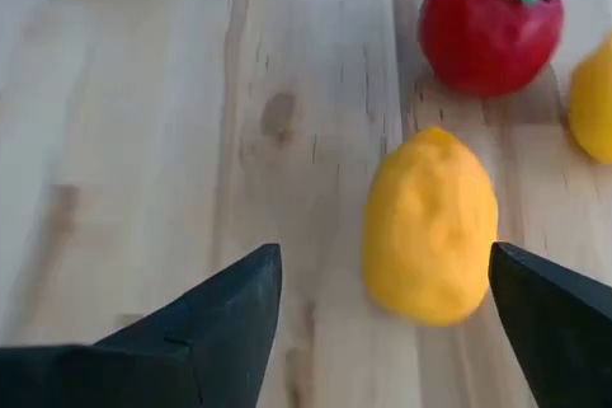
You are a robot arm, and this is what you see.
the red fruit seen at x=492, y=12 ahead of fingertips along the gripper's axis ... 8.6 cm
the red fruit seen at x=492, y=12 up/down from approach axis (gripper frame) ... up: 6.5 cm
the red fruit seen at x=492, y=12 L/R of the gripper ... right
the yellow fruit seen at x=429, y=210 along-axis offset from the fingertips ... 3.8 cm
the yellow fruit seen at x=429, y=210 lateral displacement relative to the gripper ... right: 1.6 cm
